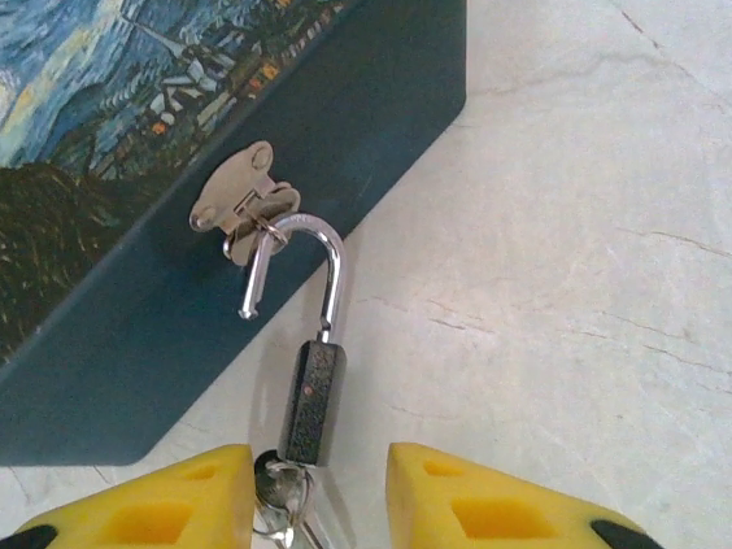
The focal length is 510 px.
If the image were rotated 180 degrees, which side would the box at pixel x=96, y=160 be on, left or right?

right

Is it false that the box at pixel x=96, y=160 sits left of the photo's centre?

no

